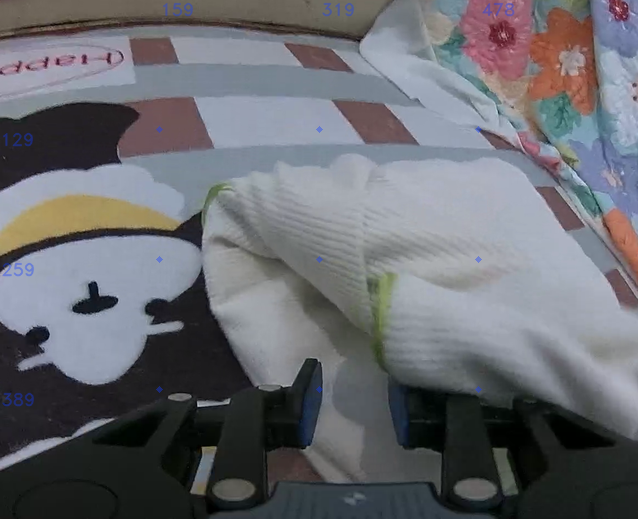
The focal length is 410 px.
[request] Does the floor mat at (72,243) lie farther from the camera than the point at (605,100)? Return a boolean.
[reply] False
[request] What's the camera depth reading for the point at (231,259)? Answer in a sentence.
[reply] Measured from the camera, the point at (231,259) is 173 mm away.
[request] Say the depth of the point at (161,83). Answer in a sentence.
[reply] The range from the camera to the point at (161,83) is 313 mm.
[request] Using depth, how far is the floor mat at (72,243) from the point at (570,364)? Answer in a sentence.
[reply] Measured in 3D, the distance from the floor mat at (72,243) to the point at (570,364) is 230 mm.
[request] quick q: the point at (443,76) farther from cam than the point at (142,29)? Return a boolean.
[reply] True
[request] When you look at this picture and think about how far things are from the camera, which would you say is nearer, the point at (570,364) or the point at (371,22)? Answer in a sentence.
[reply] Looking at the point at (570,364) and the point at (371,22), the camera sits closer to the point at (570,364).
